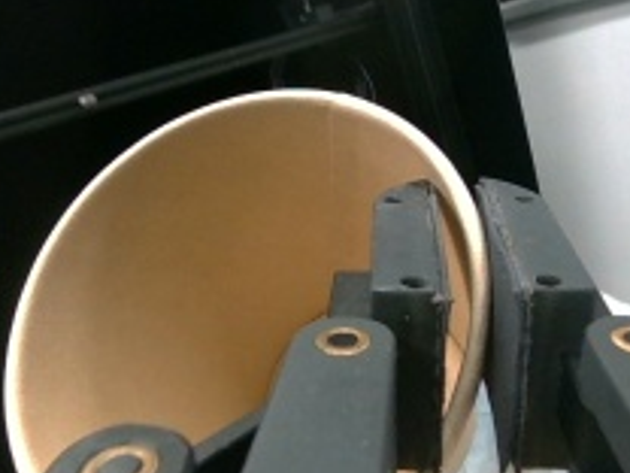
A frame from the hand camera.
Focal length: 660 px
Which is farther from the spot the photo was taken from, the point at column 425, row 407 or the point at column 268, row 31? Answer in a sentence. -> Given the point at column 425, row 407 and the point at column 268, row 31, the farther one from the lens is the point at column 268, row 31.
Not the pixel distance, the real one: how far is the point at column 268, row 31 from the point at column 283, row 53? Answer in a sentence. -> The point at column 268, row 31 and the point at column 283, row 53 sit about 0.05 m from each other.
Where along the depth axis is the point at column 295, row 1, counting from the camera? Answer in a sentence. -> The camera sees the point at column 295, row 1 at a depth of 1.35 m.
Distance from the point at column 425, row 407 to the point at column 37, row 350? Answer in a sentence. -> The straight-line distance between the point at column 37, row 350 and the point at column 425, row 407 is 0.10 m.
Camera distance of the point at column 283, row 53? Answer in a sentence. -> The depth of the point at column 283, row 53 is 1.34 m.
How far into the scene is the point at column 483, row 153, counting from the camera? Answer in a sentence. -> The depth of the point at column 483, row 153 is 1.45 m.
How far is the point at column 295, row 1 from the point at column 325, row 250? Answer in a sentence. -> The actual distance between the point at column 295, row 1 and the point at column 325, row 250 is close to 1.26 m.
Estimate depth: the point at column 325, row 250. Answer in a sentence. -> From where the picture was taken, the point at column 325, row 250 is about 0.19 m away.
